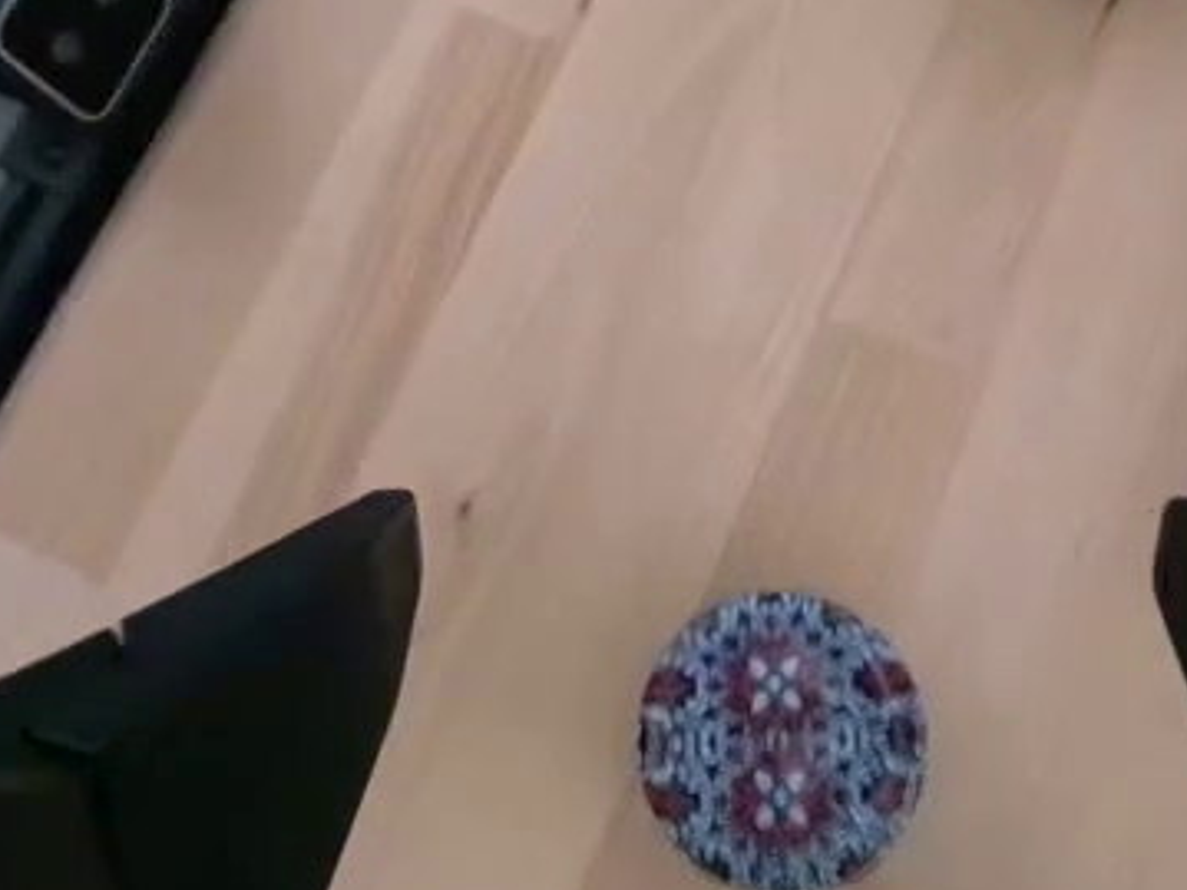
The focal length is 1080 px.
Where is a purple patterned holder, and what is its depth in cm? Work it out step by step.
Position in the image: (781, 732)
Edges: (639, 746), (924, 746)
Apparent span = 924 - 639 = 285 px
Physical span ~ 6.1 cm
Distance = focal length * physical span / apparent span = 1080 * 6.1 / 285 = 23.1 cm
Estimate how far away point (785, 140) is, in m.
0.30
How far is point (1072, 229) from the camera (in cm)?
29.3
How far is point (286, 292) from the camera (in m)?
0.29
